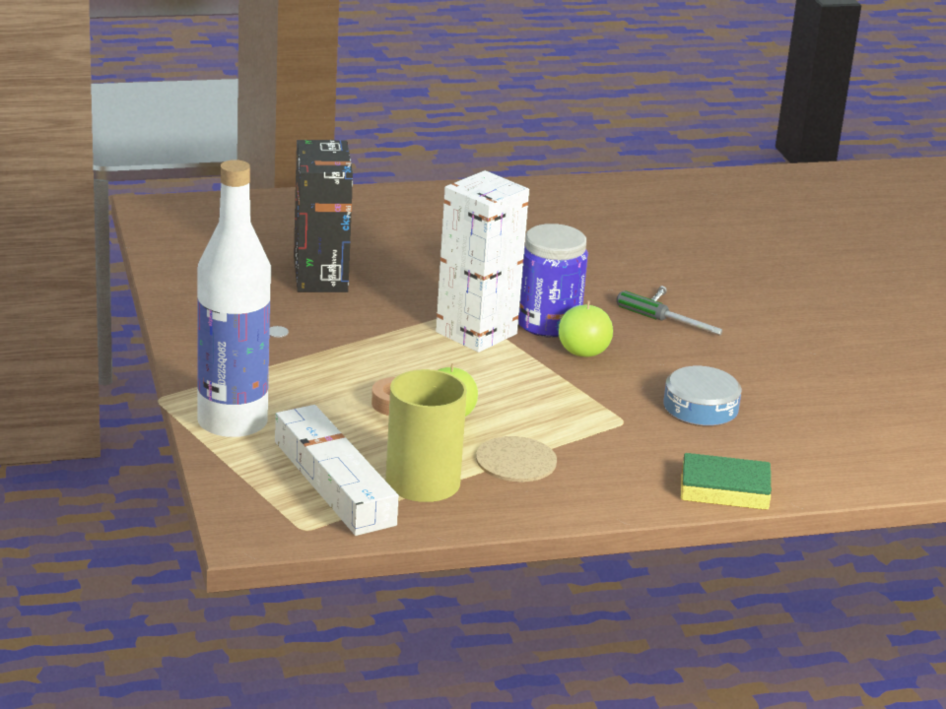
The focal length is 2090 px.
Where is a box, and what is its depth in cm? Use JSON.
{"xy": [336, 470], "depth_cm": 213.0}
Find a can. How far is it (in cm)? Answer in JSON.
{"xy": [702, 396], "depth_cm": 232.0}
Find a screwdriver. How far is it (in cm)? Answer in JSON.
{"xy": [658, 311], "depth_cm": 253.7}
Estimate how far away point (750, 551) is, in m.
3.670
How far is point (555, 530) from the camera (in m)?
2.128
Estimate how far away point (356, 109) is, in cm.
534.0
